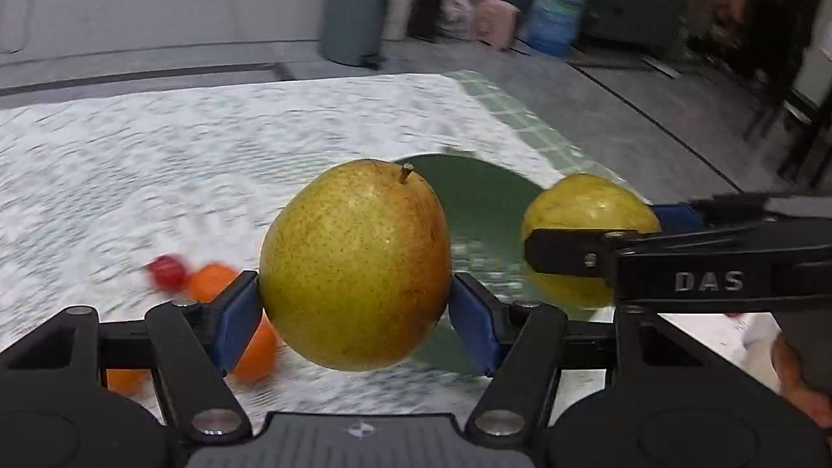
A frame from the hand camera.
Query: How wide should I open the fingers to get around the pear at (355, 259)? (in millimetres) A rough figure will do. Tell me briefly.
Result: I'd say 55mm.
